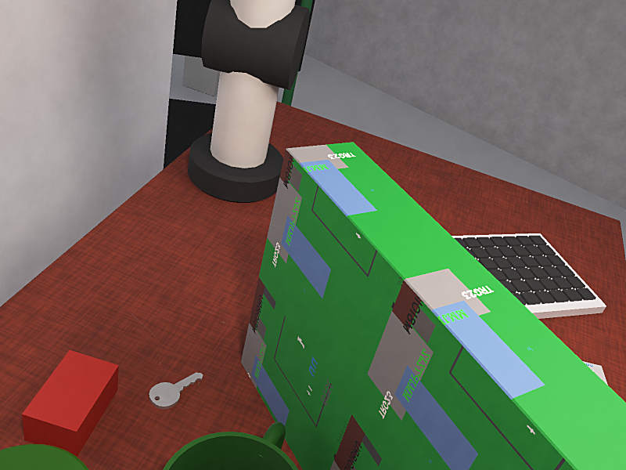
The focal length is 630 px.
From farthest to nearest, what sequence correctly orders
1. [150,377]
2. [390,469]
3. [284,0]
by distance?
1. [284,0]
2. [150,377]
3. [390,469]

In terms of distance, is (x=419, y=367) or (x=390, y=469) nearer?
(x=419, y=367)

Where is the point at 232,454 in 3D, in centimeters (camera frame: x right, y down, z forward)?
(-5.0, 13.6, 39.3)

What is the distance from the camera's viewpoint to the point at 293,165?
0.411 metres

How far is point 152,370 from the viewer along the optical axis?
0.512m

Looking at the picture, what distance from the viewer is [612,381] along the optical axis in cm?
61.8

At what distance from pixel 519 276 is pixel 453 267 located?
0.381 metres

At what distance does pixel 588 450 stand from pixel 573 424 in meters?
0.013

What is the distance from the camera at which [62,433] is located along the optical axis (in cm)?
42.7

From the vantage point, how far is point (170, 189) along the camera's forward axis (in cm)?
71.9

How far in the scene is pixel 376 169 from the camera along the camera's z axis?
0.418 m

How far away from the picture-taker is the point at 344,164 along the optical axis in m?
0.414

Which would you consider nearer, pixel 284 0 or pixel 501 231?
pixel 284 0

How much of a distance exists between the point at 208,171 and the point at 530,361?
0.480 m

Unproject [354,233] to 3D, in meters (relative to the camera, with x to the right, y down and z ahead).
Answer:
(0.024, -0.001, 0.364)

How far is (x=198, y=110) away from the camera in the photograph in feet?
5.559

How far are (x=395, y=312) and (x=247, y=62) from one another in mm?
383
